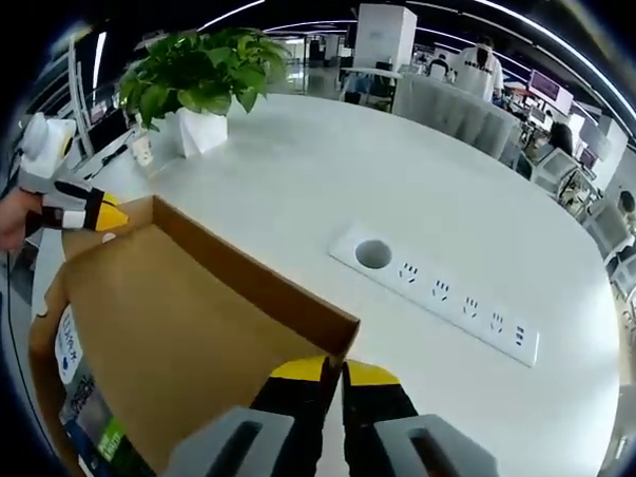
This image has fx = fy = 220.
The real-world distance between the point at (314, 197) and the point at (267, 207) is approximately 7 centimetres.
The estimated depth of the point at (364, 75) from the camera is 314 centimetres.
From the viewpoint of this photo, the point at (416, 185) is 35 centimetres away.
